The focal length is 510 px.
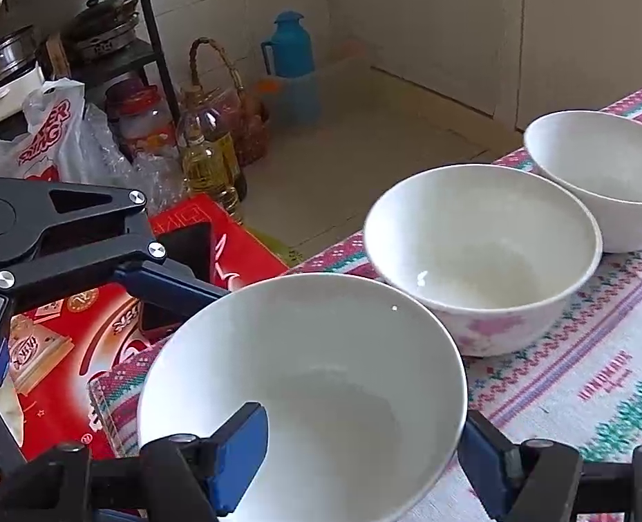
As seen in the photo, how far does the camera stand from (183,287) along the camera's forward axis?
18.4cm

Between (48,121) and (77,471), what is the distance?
1.105 m

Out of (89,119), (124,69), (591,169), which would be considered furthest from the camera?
(124,69)

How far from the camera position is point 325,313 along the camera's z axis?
181 mm

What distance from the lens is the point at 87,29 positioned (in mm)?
1189

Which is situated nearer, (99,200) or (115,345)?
(99,200)

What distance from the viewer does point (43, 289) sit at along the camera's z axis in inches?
6.23

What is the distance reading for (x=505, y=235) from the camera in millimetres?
266

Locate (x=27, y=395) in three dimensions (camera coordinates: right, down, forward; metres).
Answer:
(-0.290, 0.125, 0.433)

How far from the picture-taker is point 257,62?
1650 millimetres

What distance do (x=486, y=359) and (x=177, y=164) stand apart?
1.082m

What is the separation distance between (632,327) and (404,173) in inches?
45.99

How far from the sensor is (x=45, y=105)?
0.913 m

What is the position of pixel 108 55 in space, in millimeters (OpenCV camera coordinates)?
(-586, -566, 1250)

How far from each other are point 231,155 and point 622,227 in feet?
3.679

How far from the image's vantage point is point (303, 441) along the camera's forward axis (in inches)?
6.80

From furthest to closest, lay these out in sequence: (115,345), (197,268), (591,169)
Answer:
(197,268)
(115,345)
(591,169)

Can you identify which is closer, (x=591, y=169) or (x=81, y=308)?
(x=591, y=169)

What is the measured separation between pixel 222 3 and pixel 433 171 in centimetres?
152.6

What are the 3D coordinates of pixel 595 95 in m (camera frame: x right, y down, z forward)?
(0.614, -0.389, 1.012)

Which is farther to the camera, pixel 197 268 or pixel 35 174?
pixel 35 174

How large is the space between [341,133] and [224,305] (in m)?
1.471

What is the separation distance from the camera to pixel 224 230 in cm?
58.0
